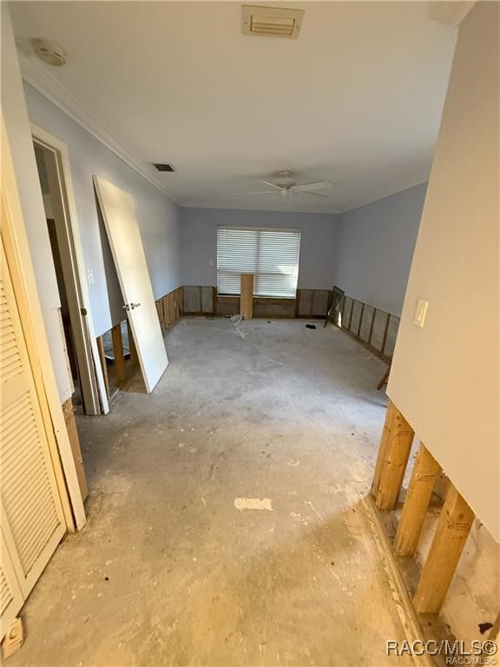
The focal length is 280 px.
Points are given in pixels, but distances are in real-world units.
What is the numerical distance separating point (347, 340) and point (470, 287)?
4233mm

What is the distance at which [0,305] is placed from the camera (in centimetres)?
108

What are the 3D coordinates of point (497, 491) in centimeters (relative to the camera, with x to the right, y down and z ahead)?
(72, 46, 82)

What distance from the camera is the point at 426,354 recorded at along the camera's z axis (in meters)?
1.24

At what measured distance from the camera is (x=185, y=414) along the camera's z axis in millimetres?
2633

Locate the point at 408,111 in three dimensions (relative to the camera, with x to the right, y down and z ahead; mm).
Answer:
(1084, -1518, 1938)

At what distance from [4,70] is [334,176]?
3310mm

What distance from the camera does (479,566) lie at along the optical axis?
123 cm

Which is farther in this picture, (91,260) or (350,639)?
(91,260)

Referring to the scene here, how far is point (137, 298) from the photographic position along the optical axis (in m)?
3.01

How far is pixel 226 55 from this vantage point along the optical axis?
145cm

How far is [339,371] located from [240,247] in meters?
3.80

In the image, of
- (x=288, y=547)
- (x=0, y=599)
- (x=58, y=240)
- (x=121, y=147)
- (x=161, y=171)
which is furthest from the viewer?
(x=161, y=171)

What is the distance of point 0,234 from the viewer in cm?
105

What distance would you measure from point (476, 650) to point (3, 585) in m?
1.83

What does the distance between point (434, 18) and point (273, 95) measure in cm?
92

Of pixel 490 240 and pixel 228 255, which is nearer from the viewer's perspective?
pixel 490 240

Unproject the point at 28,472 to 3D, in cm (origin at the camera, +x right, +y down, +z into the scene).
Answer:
(-96, 60, 123)

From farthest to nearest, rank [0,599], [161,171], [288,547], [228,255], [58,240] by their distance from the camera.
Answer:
[228,255] > [161,171] > [58,240] > [288,547] > [0,599]

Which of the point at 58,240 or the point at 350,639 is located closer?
the point at 350,639

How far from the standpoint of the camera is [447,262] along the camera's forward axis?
1.12 m

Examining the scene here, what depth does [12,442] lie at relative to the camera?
3.75ft

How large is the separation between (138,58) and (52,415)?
188cm
